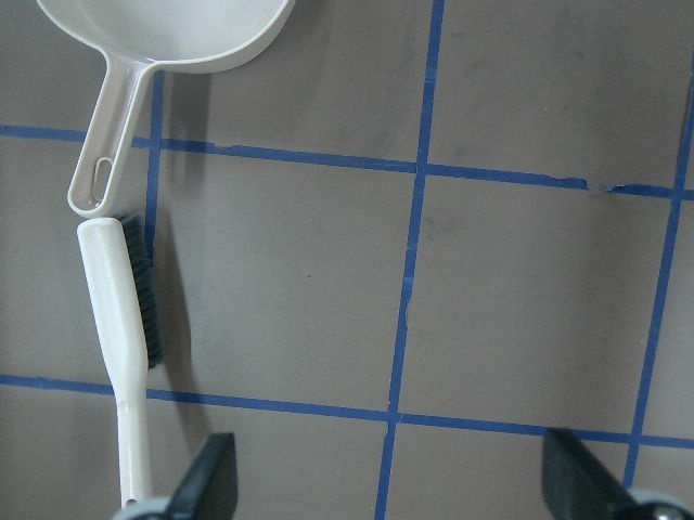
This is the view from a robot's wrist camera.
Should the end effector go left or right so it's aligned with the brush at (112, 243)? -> Left
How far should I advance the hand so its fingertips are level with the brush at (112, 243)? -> ~10 in
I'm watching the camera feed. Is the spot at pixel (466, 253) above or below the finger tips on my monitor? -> Above
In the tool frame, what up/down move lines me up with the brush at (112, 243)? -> Up 2 in
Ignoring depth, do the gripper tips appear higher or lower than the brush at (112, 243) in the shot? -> Lower
